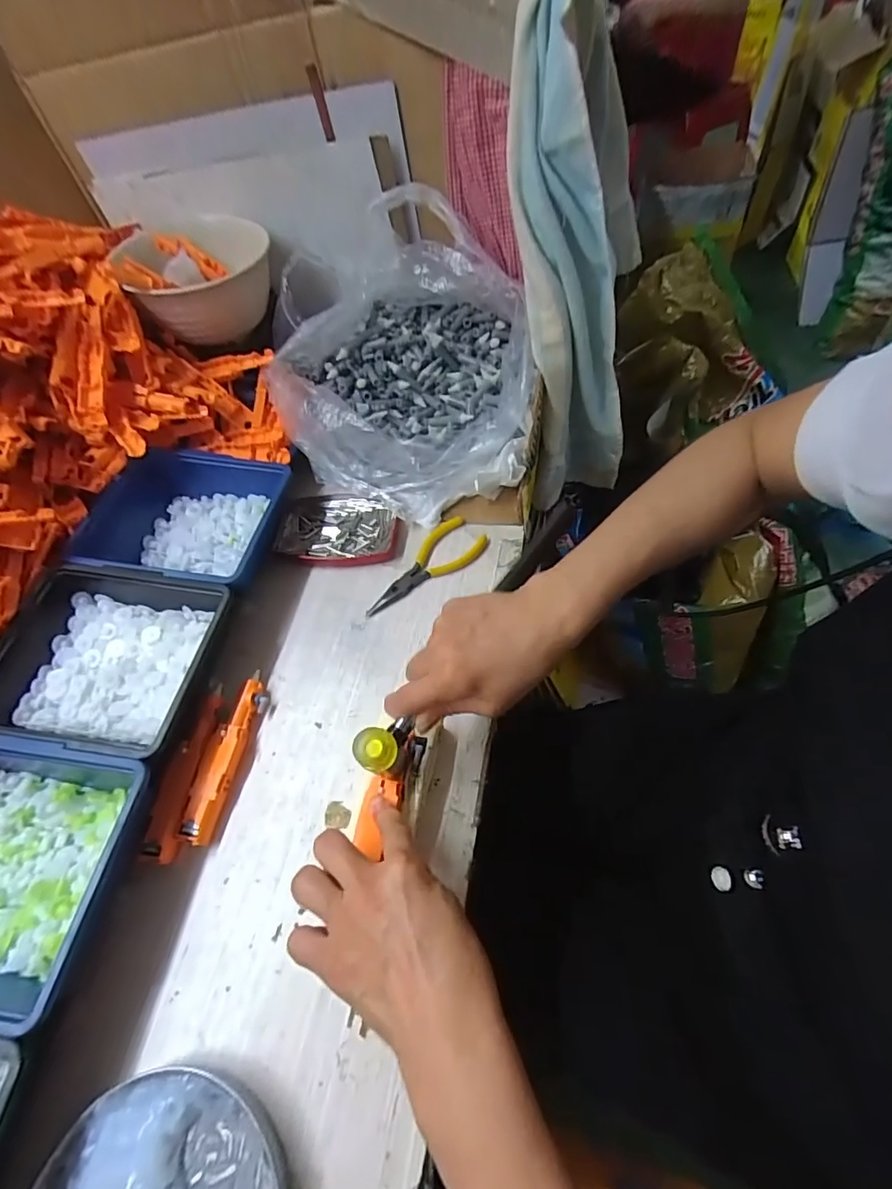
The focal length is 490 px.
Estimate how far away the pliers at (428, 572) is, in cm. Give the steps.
Edges: (365, 616), (486, 535)
True span across the line of sight ≈ 13.5 cm
Span in the image = √((486 - 365)² + (616 - 535)²) = 146 px
Depth = focal length · true span / span in the image = 490 · 13.5 / 146 = 45.3 cm
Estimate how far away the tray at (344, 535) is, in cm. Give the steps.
Edges: (280, 528), (399, 536)
True span across the line of sight ≈ 11.8 cm
Span in the image = √((399 - 280)² + (536 - 528)²) = 119 px
Depth = focal length · true span / span in the image = 490 · 11.8 / 119 = 48.6 cm
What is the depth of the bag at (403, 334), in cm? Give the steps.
Edges: (412, 182), (414, 525)
True span across the line of sight ≈ 35.4 cm
Span in the image = √((414 - 412)² + (525 - 182)²) = 343 px
Depth = focal length · true span / span in the image = 490 · 35.4 / 343 = 50.6 cm
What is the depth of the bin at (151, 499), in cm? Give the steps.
Edges: (95, 499), (277, 527)
True span across the line of sight ≈ 17.7 cm
Span in the image = √((277 - 95)² + (527 - 499)²) = 184 px
Depth = focal length · true span / span in the image = 490 · 17.7 / 184 = 47.1 cm
